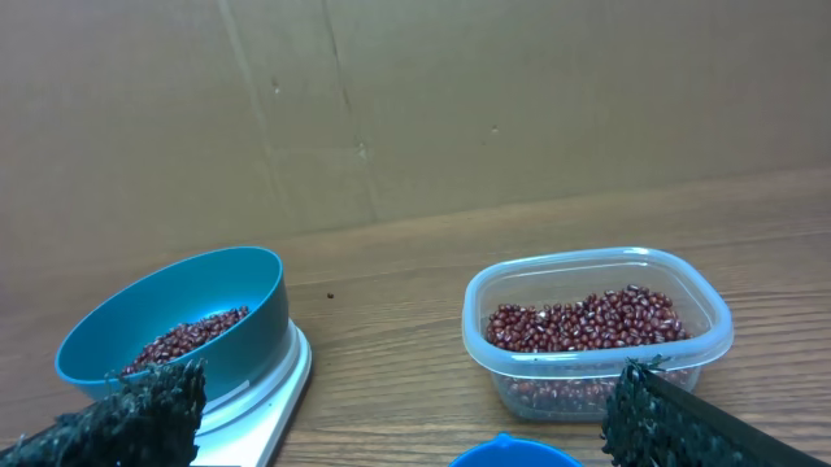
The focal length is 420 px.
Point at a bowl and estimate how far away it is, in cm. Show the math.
Location: (555, 384)
Endpoints: (468, 349), (731, 320)
Apparent span = sqrt((731 - 468)**2 + (349 - 320)**2) = 265 px
Real span ~ 15.0 cm
Depth = focal length * real span / apparent span = 420 * 15.0 / 265 = 23.8 cm
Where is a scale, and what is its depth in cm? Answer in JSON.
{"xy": [247, 417], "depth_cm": 31.1}
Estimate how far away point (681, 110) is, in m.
0.530
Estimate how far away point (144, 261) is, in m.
0.711
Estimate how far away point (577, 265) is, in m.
0.328
